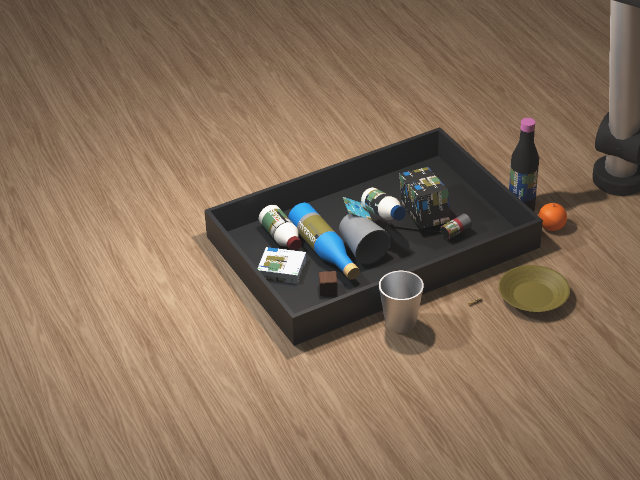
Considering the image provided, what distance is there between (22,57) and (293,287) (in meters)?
1.170

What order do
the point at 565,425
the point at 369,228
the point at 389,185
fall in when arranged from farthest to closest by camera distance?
1. the point at 389,185
2. the point at 369,228
3. the point at 565,425

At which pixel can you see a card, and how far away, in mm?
[356, 208], 3114 mm

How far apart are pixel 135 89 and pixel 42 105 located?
0.232m

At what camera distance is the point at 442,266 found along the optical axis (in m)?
2.986

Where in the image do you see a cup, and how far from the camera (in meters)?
(364, 238), 3.120 meters

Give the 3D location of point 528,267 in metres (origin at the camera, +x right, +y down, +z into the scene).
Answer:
(0.435, 0.057, 3.030)

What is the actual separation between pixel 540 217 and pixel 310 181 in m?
0.510

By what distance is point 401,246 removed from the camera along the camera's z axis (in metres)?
3.122

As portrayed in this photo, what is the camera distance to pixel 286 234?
3094 millimetres

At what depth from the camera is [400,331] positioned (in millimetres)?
2913

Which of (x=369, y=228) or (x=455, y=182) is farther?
(x=455, y=182)

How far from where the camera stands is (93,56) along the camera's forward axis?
147.73 inches

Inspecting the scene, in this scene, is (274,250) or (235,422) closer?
(235,422)

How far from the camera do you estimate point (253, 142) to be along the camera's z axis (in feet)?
11.282

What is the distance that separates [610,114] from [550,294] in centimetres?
44.3

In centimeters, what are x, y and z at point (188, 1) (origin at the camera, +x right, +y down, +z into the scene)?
(-35.8, -65.0, 395.8)

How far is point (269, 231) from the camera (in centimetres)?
312.9

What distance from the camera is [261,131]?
11.394 feet
